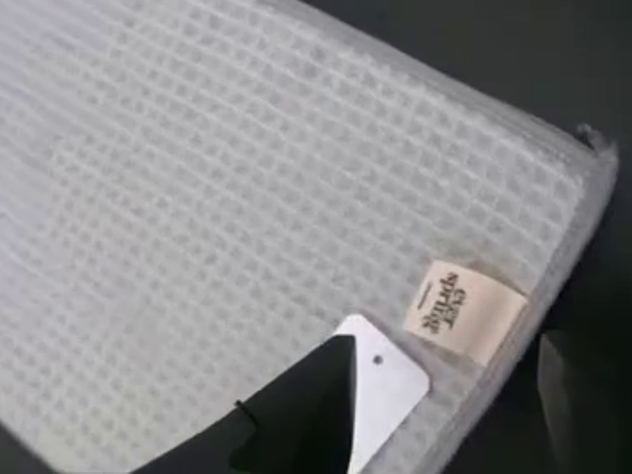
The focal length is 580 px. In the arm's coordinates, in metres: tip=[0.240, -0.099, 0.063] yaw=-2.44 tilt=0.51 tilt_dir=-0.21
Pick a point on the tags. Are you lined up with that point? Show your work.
Tags: at (460, 313)
Spot straight below the gripper: (499, 327)
Gap right in the image: about -0.012 m
Gap up in the image: about 0.005 m
Image right, in the arm's axes = (cos(yaw), sin(yaw)) = (cos(-2.44), sin(-2.44)) = (-0.764, -0.645)
Image up, in the arm's axes = (-sin(yaw), cos(yaw)) = (0.645, -0.764)
Move = gap right * image right + gap up * image up = -0.012 * (-0.764, -0.645) + 0.005 * (0.645, -0.764) = (0.012, 0.004) m
Goal = tip + move = (0.240, -0.099) + (0.012, 0.004) = (0.252, -0.095) m
Length of the move = sqrt(0.012^2 + 0.004^2) = 0.013 m
Lined up (within 0.02 m)? 0.013 < 0.02, so yes
